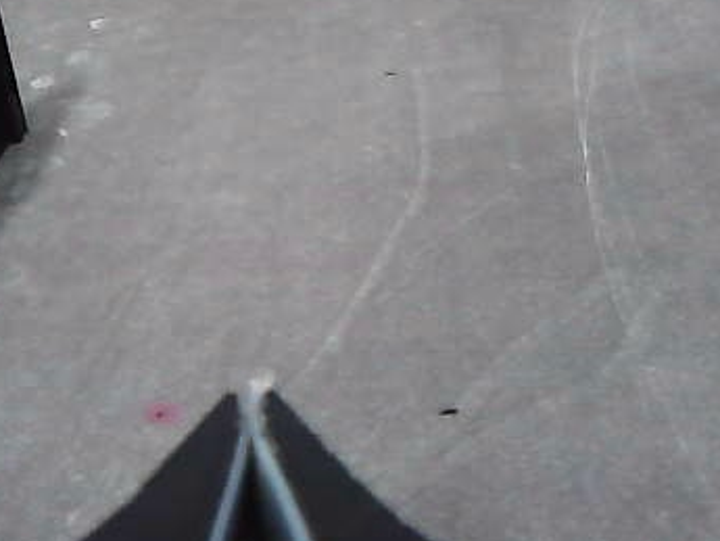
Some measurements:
Operator: Kindly provide the distance between the spot at <577, 268> and the spot at <447, 84>. Use cm. Tell me briefly.
Robot: Looks like 15.6 cm.
Operator: Which of the spot at <291, 291> or the spot at <380, 124> is the shorter distance from the camera? Tell me briefly.
Robot: The spot at <291, 291> is nearer.
Operator: Of the two, the spot at <441, 36> and the spot at <9, 356>, which is closest to the camera? Tell me briefly.
Robot: The spot at <9, 356>, I think.
Operator: how far apart the spot at <441, 36> and the spot at <291, 291>
Use cm. Tell me briefly.
Robot: Around 23.3 cm.
